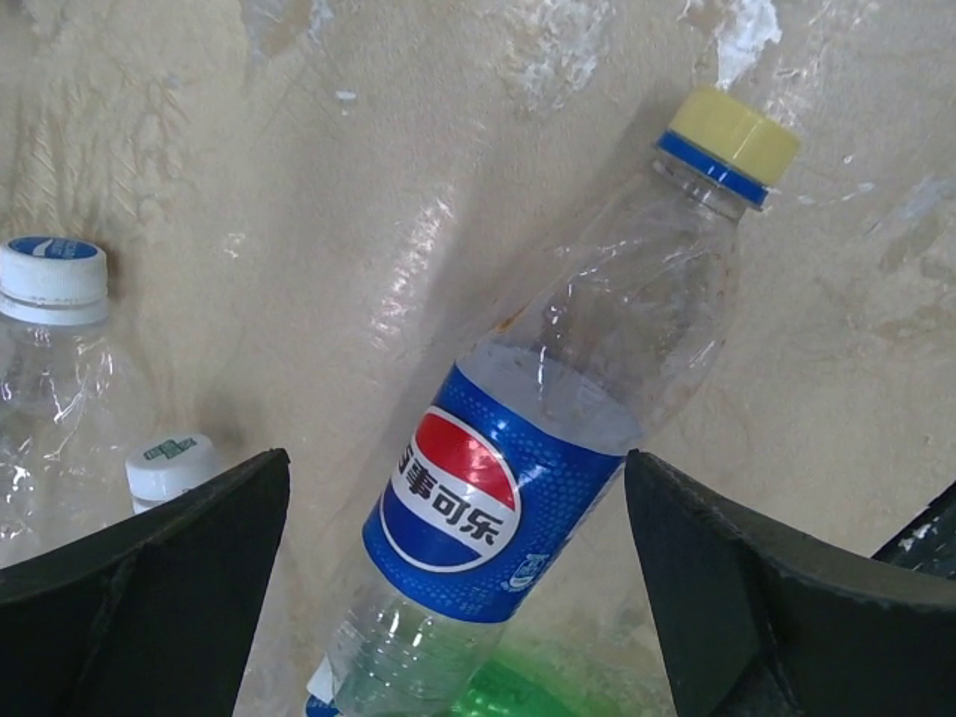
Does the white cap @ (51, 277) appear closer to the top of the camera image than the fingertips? yes
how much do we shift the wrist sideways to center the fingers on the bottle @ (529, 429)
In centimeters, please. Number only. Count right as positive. +2.0
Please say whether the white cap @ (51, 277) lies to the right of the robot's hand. no
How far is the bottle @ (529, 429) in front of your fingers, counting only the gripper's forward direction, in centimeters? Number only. 1.1
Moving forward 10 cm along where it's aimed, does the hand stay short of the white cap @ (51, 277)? no
